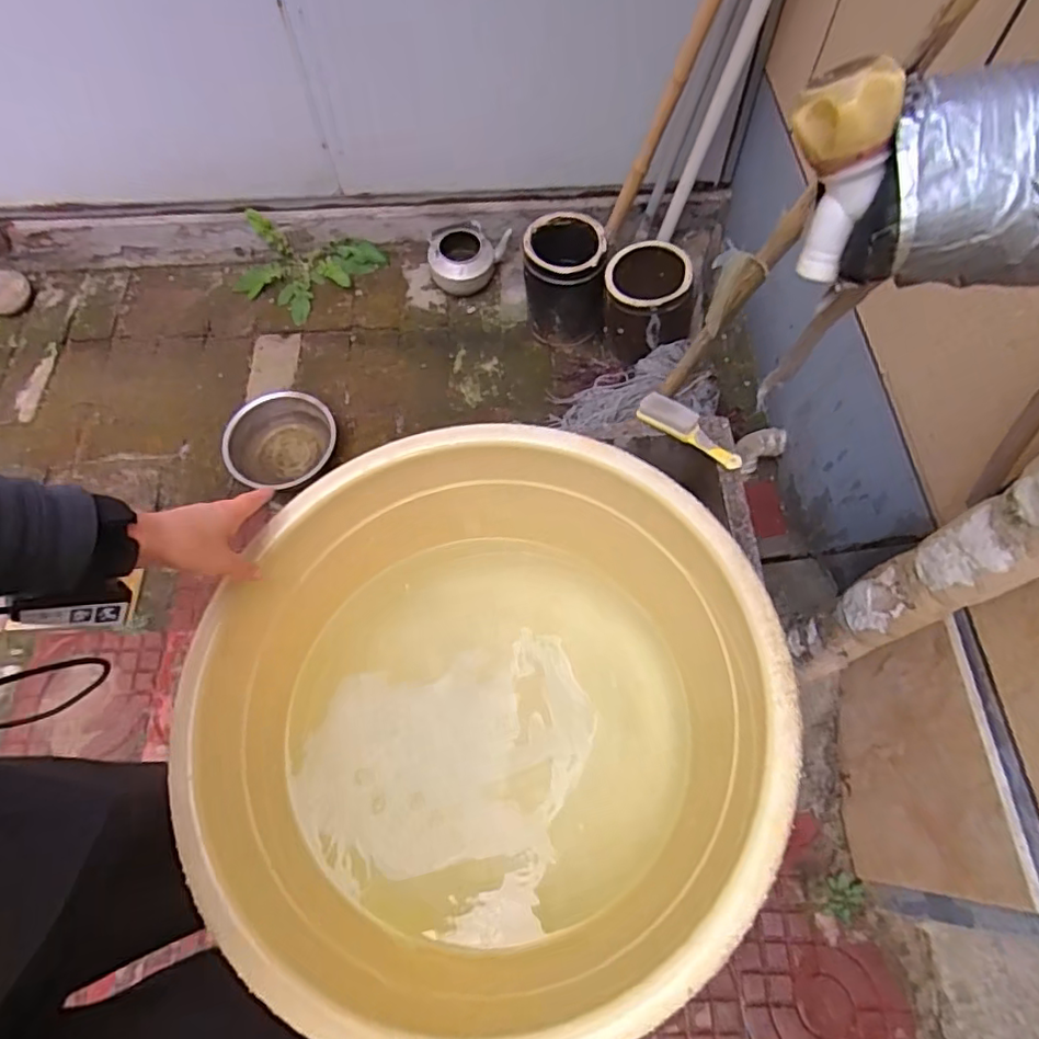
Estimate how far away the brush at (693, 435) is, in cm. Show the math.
Edge pixels: (639, 403), (742, 462)
True size across the line of sight ≈ 16.0 cm
Size in the image = √((742 - 639)² + (462 - 403)²) = 119 px
Focal length ≈ 640 px
Depth = focal length × true size / size in the image = 640 × 16.0 / 119 = 86.1 cm
